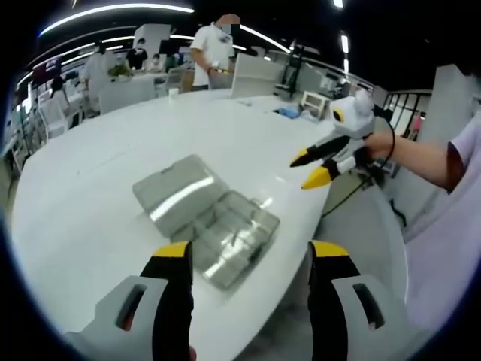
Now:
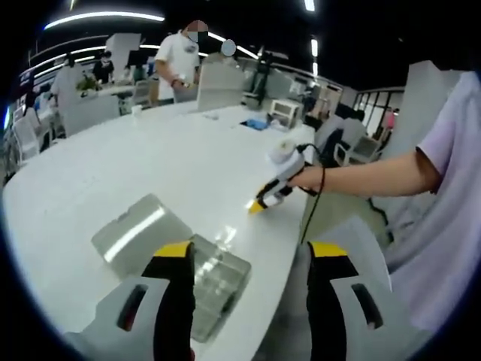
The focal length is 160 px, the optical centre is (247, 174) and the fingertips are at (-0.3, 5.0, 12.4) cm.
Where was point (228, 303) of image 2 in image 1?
[256, 253]
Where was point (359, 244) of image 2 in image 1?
[381, 222]
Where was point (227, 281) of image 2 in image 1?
[255, 237]
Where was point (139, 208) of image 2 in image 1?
[182, 165]
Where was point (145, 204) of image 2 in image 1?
[188, 162]
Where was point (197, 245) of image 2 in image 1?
[232, 202]
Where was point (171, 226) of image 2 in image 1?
[212, 181]
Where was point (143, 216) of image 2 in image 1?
[186, 172]
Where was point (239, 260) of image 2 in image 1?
[269, 216]
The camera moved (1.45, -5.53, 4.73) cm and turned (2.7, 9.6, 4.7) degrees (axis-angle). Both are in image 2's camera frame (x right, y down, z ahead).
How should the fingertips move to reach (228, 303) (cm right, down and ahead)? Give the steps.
In image 1: (256, 253)
Lens distortion: too large to triangulate
Estimated depth: about 17.8 cm
Right of the camera: about -2.7 cm
Down from the camera: about 18.9 cm
From the fingertips = (right, down, depth) - fingertips = (-2.7, 18.9, 17.8) - (-0.3, 5.0, 12.4) = (-2.4, 13.9, 5.4) cm
Would the fingertips close on that exact spot? no
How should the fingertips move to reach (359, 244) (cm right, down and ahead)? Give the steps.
In image 1: (381, 222)
Lens distortion: too large to triangulate
Estimated depth: about 20.5 cm
Right of the camera: about 19.3 cm
Down from the camera: about 12.0 cm
From the fingertips = (right, down, depth) - fingertips = (19.3, 12.0, 20.5) - (-0.3, 5.0, 12.4) = (19.6, 7.0, 8.1) cm
Would the fingertips close on that exact spot? no
